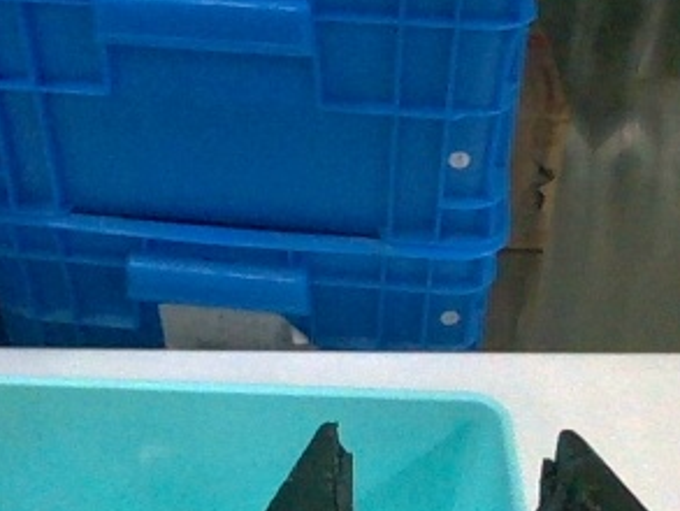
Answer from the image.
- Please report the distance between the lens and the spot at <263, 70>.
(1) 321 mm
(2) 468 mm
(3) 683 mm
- (2) 468 mm
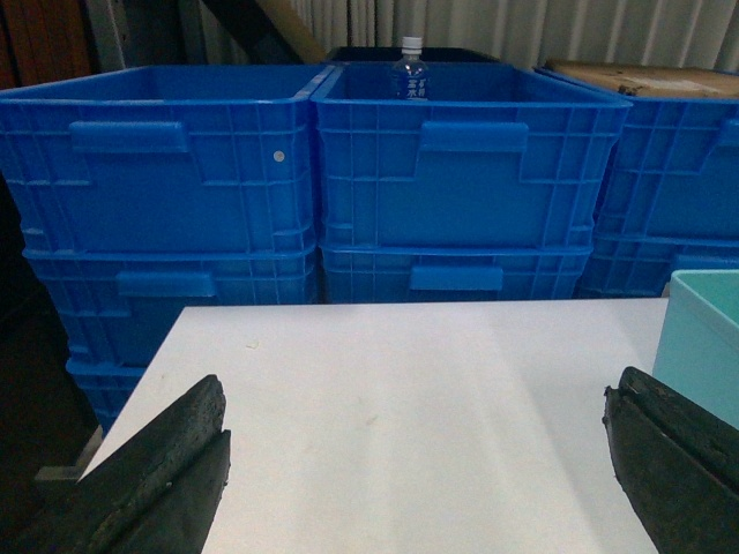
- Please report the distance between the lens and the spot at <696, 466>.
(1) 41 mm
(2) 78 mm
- (2) 78 mm
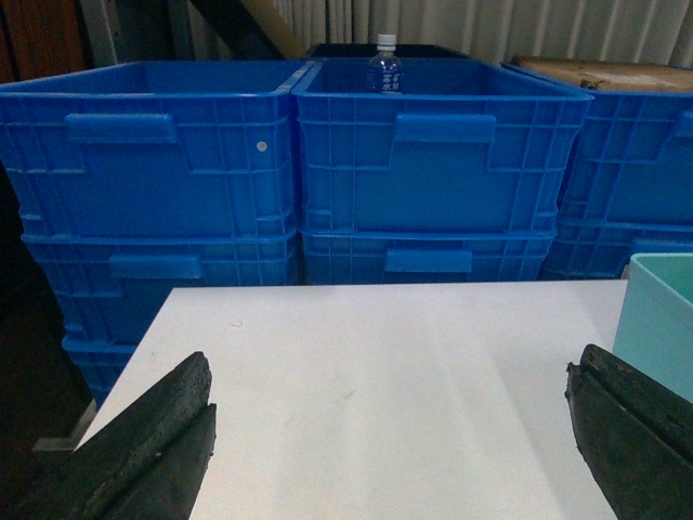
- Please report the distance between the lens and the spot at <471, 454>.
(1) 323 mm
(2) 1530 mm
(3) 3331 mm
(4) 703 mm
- (1) 323 mm
